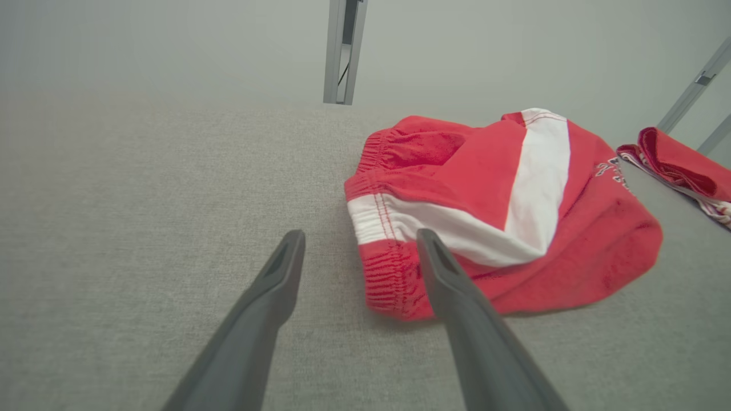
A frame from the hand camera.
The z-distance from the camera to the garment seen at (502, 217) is 166 millimetres.
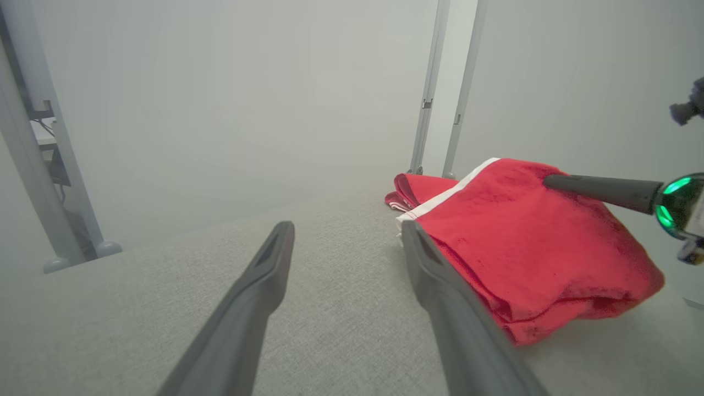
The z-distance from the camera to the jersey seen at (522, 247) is 221 millimetres.
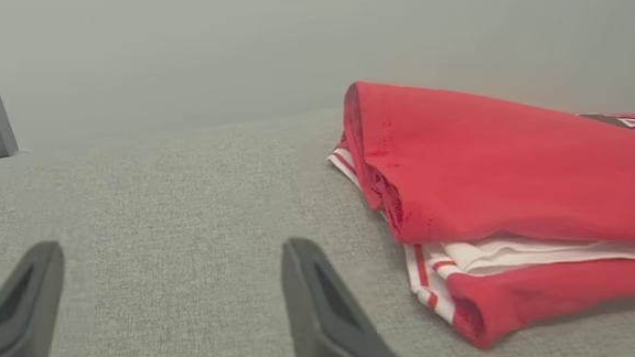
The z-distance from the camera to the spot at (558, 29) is 799 millimetres.
